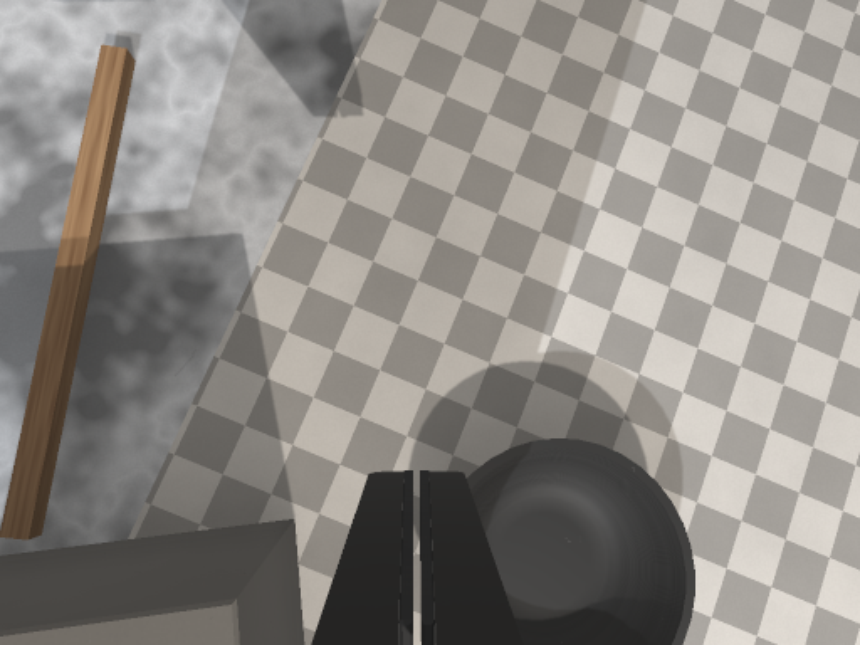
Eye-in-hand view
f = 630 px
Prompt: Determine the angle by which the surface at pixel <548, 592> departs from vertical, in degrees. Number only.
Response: 90

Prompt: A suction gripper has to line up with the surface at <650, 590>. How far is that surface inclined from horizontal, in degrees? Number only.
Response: 55

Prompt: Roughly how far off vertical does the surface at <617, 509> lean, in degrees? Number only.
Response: 43

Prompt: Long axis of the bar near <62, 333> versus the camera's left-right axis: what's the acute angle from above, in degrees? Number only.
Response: 83

